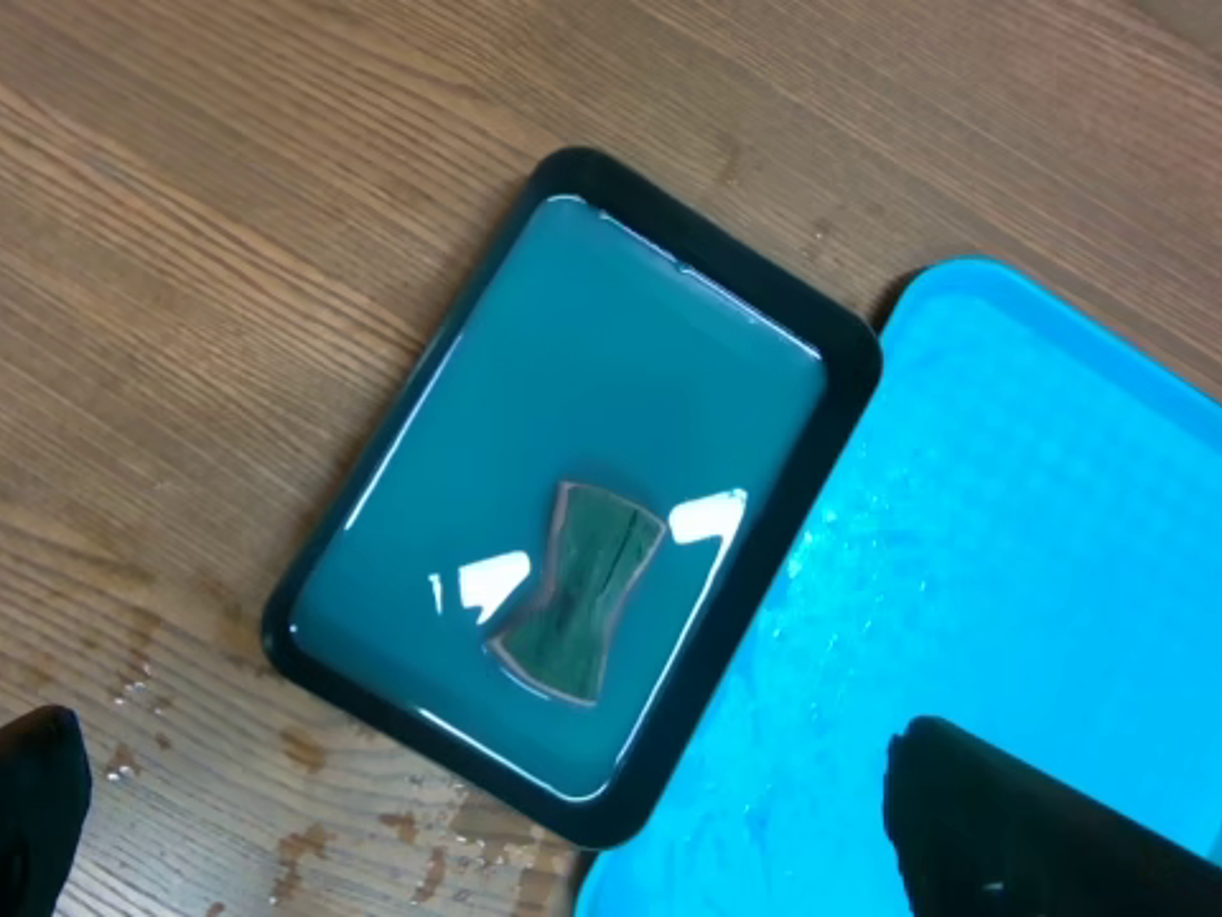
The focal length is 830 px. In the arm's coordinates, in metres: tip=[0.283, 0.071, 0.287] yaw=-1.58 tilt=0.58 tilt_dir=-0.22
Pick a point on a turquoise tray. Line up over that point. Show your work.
Turquoise tray: at (1037, 587)
Going straight down, the gripper lands at: (400, 598)
Offset right in the image ≈ 0.326 m
Offset up in the image ≈ 0.006 m
Image right, in the arm's axes = (cos(yaw), sin(yaw)) = (cos(-1.58), sin(-1.58)) = (-0.009, -1.000)
Image up, in the arm's axes = (-sin(yaw), cos(yaw)) = (1.000, -0.009)
Move = offset right × image right + offset up × image up = 0.326 × (-0.009, -1.000) + 0.006 × (1.000, -0.009) = (0.003, -0.326) m
New position = tip + move = (0.283, 0.071) + (0.003, -0.326) = (0.286, -0.255) m
Length of the move = √(0.003² + (-0.326)²) = 0.326 m
Lined up before moving (within 0.02 m)? 0.326 ≥ 0.02, so no
